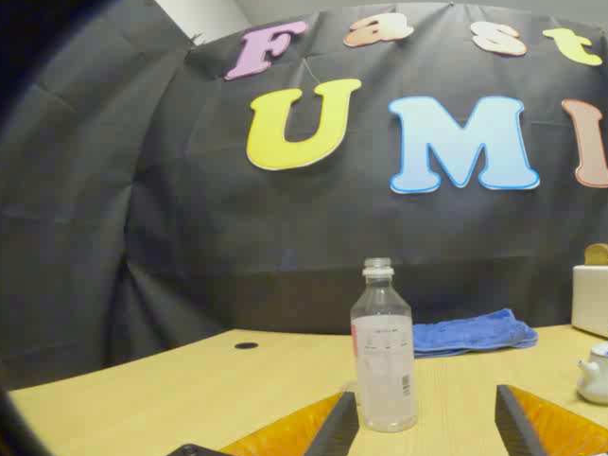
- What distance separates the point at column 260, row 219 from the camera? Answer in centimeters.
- Approximately 65.1 cm.
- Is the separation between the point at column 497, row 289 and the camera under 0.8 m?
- Yes
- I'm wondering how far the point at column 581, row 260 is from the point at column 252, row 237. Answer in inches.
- Approximately 27.6 in.
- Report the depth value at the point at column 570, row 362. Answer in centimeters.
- 26.9 cm or so.
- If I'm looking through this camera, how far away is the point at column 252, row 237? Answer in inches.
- About 25.7 in.
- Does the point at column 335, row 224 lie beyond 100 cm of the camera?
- No
